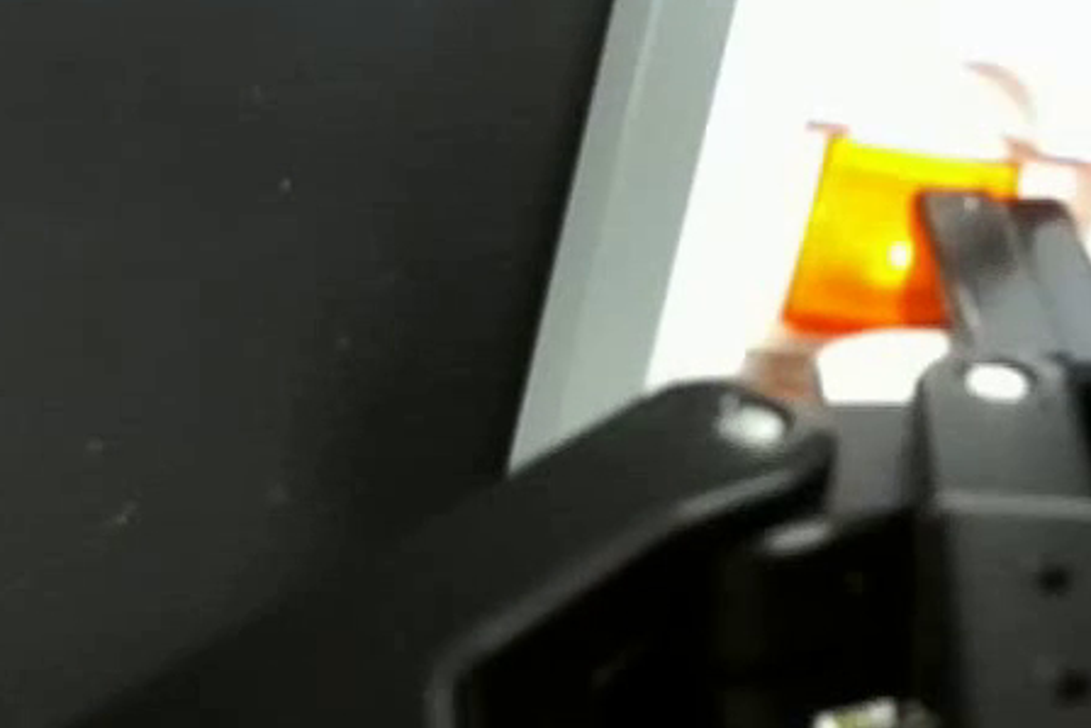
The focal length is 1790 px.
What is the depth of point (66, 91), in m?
0.18
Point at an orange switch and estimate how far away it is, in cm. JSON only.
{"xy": [868, 271], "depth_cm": 16.9}
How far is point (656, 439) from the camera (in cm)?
11.8
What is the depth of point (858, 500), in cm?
12.3
